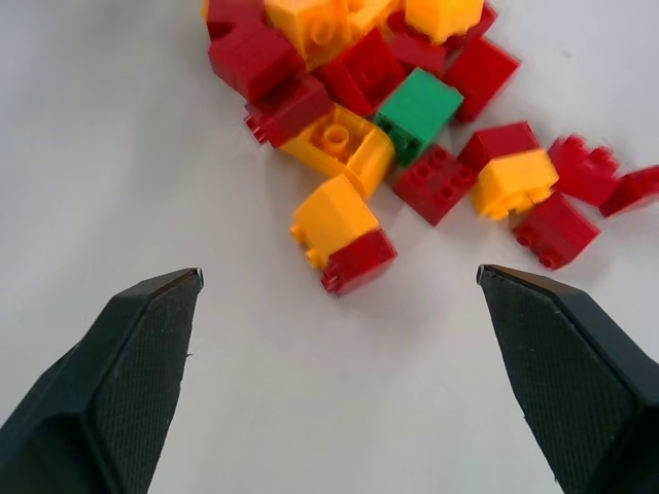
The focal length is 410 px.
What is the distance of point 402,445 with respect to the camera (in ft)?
0.571

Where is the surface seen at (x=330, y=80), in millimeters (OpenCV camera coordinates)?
(3, -80, 196)

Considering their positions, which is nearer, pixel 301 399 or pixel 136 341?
pixel 136 341

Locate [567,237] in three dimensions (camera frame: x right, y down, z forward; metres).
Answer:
(0.112, -0.004, 0.185)

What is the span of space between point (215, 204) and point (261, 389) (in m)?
0.092

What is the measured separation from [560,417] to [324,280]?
0.121 m

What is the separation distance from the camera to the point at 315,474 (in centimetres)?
17.0

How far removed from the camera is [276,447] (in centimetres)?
17.3

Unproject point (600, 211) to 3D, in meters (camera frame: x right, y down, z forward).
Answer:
(0.144, -0.018, 0.210)

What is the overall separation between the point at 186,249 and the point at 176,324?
11.5cm

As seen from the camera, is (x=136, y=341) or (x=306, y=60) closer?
(x=136, y=341)

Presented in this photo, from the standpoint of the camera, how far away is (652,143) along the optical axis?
224 mm

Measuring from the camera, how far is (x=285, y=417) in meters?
0.177

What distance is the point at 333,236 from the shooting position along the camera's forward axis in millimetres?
176

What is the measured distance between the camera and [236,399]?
0.587ft

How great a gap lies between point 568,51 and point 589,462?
0.849ft

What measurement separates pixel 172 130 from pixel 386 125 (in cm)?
11.3

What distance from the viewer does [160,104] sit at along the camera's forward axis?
0.220 meters

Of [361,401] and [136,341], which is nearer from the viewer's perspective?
[136,341]

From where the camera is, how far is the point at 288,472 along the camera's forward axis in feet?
0.556

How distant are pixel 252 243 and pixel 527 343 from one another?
142 mm
